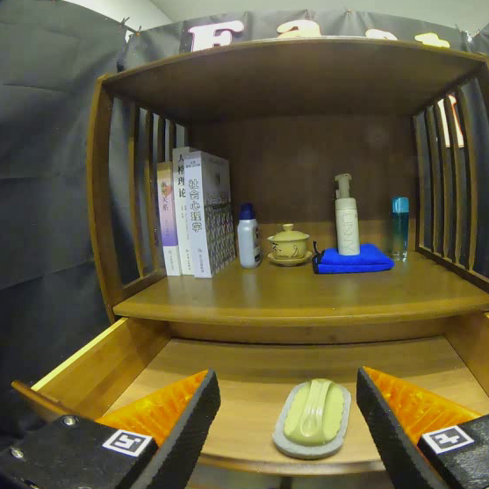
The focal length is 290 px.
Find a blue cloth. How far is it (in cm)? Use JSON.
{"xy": [371, 261], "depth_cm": 48.6}
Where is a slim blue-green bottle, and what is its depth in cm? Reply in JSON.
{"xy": [399, 221], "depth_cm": 53.2}
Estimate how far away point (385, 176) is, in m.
0.604
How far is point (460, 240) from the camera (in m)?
0.421
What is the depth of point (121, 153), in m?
0.893
